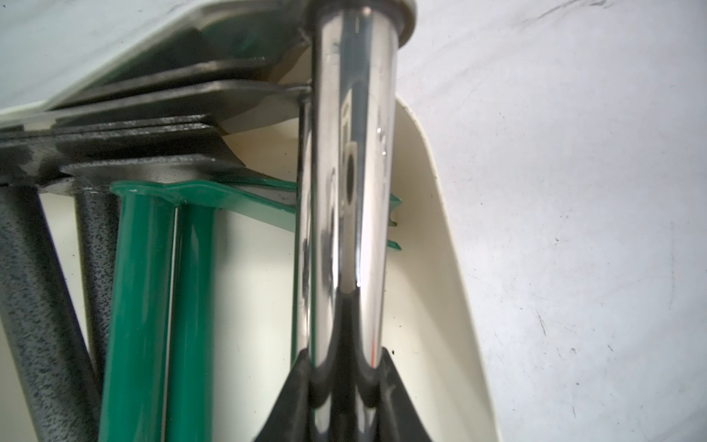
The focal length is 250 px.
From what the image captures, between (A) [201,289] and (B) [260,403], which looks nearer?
(A) [201,289]

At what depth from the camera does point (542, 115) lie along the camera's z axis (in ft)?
0.65

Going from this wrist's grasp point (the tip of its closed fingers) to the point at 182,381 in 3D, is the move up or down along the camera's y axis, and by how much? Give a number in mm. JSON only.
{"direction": "down", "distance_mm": 24}

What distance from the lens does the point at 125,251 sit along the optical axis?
0.11 meters

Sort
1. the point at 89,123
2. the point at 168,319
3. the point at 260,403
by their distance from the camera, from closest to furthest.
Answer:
1. the point at 89,123
2. the point at 168,319
3. the point at 260,403

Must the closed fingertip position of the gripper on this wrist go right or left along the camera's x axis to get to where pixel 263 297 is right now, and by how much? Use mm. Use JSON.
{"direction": "left", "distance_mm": 56}

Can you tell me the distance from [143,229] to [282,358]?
11.0cm

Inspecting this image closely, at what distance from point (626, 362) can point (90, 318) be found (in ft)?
1.14

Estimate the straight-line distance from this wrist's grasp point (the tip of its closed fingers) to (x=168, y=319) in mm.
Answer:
94

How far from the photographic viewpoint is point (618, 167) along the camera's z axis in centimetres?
19.5

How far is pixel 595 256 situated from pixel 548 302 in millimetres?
50

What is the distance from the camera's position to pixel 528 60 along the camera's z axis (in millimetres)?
203

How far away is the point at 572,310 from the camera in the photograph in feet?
0.60

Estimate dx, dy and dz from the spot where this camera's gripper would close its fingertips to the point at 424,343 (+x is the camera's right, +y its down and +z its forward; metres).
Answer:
(0.054, 0.029, 0.078)

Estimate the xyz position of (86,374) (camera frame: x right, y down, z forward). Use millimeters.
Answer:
(-127, 70, 122)

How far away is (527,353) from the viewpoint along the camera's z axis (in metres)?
0.18

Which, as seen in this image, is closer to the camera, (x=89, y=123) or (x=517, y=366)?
(x=89, y=123)

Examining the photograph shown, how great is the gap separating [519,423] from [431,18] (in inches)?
11.52

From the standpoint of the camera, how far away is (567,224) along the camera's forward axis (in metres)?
0.19

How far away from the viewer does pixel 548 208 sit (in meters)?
0.19

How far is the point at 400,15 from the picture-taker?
6.4 centimetres

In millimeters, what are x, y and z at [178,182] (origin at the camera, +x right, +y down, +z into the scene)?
(-78, -17, 115)

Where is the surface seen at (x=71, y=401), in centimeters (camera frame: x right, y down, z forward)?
(-12.8, 7.9, 11.6)

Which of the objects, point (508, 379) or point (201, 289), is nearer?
point (201, 289)

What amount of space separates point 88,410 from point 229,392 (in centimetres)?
6.7

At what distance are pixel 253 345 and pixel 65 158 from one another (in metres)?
0.13

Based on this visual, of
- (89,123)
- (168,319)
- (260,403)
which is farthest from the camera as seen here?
(260,403)
